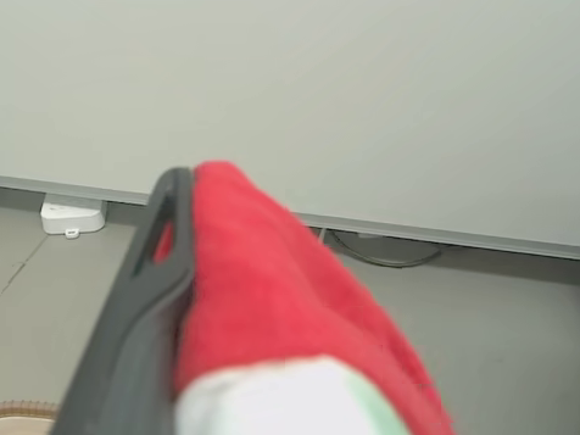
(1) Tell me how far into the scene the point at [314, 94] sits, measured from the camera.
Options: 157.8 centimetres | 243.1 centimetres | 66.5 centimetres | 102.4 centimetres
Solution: 66.5 centimetres
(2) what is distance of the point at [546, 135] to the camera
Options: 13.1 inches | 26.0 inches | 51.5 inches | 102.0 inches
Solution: 26.0 inches
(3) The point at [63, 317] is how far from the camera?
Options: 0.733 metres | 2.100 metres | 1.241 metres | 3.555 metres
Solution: 0.733 metres
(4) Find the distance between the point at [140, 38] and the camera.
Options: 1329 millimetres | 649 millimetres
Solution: 649 millimetres
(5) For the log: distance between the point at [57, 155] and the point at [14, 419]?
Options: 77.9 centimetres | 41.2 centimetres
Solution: 41.2 centimetres
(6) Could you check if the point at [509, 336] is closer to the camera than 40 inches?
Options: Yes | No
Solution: Yes
